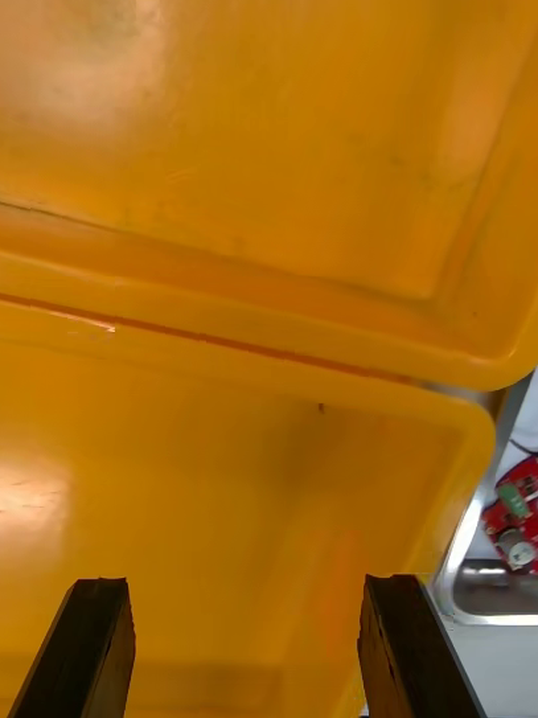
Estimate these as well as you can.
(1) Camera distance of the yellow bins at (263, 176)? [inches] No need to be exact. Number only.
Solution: 9
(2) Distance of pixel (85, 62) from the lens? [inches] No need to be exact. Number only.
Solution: 8
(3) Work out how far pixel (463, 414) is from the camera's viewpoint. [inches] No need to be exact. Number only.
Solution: 9
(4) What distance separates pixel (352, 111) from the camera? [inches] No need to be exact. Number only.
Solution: 9
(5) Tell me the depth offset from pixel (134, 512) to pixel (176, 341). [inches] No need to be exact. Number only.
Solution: -4
